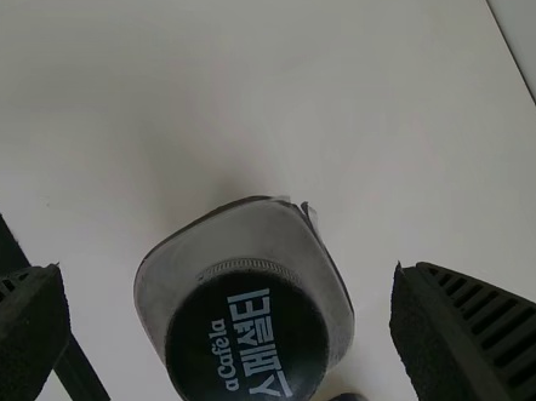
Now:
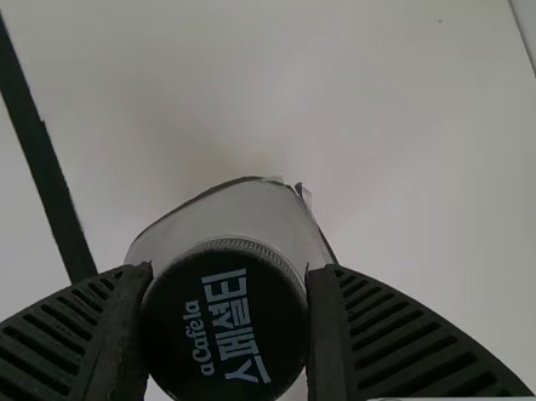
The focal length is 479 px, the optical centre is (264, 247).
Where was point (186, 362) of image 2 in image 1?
moved
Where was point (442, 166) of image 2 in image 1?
[401, 117]
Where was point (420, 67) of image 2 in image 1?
[364, 10]
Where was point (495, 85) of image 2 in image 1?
[447, 20]
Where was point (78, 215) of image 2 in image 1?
[10, 230]
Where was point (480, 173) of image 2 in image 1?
[444, 120]
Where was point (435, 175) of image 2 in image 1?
[396, 128]
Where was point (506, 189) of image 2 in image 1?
[472, 133]
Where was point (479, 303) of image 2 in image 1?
[459, 258]
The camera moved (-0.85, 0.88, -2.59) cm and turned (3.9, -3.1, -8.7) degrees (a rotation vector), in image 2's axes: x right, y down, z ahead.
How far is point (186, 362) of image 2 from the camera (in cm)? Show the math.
Match in image 1: it moved, so can't triangulate
Depth ≈ 10.7 cm
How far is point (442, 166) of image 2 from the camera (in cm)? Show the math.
Match in image 1: (401, 117)
Lens distortion: small
Without the rotation = (401, 117) rotated by (-3.9, 3.1, 8.7) degrees = (443, 173)
Disparity in y = 173 − 166 = 7 px, too small to triangulate
Depth ≈ 29.7 cm
